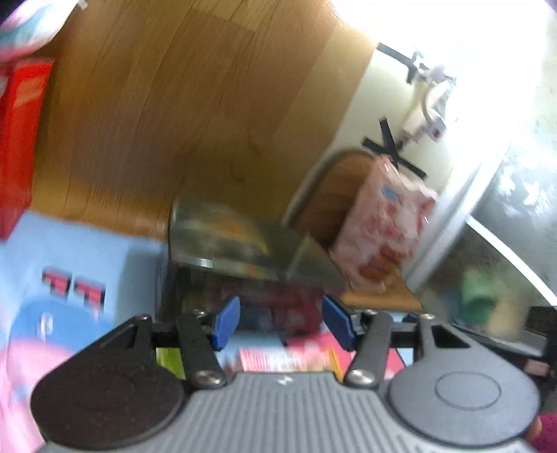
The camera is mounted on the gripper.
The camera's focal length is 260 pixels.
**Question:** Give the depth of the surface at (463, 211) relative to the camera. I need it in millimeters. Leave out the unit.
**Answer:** 549

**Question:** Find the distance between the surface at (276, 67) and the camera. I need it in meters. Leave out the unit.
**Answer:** 0.267

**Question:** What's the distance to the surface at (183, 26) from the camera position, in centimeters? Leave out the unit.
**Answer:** 20.2

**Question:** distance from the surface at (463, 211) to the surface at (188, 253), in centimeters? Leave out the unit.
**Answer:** 64.6

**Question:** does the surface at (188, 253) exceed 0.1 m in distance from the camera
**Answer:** yes

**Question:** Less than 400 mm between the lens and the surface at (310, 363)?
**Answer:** yes

